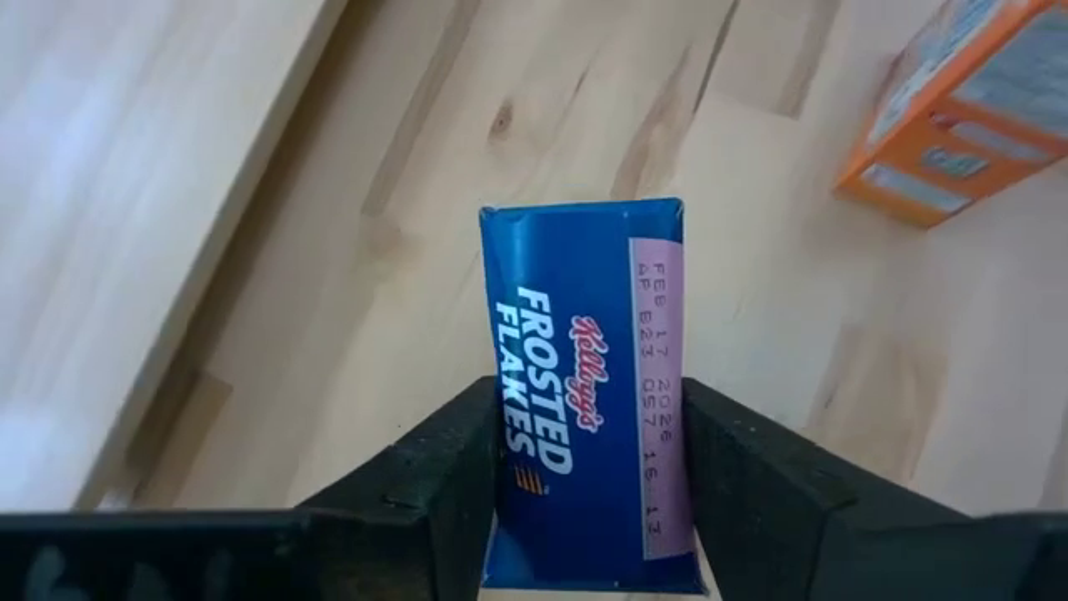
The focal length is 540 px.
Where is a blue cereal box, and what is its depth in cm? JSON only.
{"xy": [584, 259], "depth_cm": 9.1}
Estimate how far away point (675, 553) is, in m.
0.09
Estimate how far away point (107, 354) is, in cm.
20.9
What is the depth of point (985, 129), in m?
0.16
